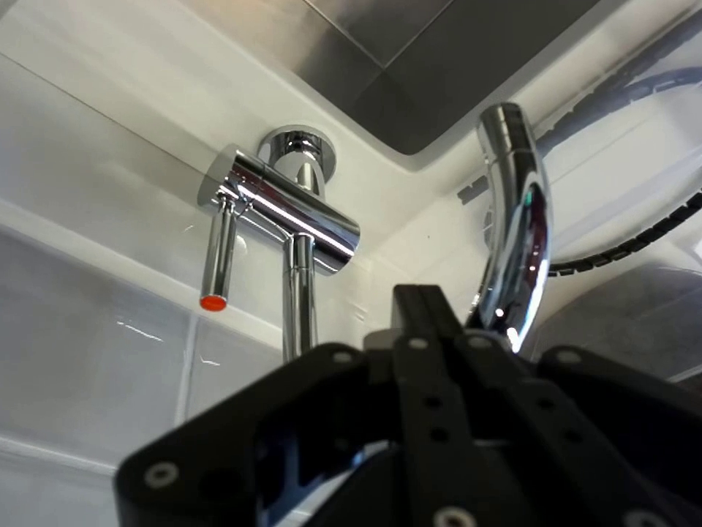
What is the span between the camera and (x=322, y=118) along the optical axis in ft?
1.13

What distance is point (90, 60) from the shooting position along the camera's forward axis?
0.30 meters

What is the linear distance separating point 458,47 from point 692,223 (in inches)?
9.07

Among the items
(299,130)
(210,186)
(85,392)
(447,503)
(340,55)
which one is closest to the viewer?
(447,503)

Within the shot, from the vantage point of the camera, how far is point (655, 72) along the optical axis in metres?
0.33

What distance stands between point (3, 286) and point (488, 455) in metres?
0.23

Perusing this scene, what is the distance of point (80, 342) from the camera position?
0.828 ft

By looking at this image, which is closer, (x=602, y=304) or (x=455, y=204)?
(x=455, y=204)

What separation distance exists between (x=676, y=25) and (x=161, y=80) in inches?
11.79

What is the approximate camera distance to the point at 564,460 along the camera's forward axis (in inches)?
3.31

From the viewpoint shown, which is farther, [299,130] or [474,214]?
[474,214]

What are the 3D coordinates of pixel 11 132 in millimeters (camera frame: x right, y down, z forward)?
(-180, -69, 274)

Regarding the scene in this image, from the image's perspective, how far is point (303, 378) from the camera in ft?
0.36

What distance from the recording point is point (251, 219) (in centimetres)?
29.3

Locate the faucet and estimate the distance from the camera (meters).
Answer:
(314, 225), 0.308 meters

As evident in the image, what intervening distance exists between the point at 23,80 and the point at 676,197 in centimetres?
45.0

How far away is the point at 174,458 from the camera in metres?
0.09

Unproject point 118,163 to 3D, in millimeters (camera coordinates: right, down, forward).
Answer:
(-141, -61, 318)
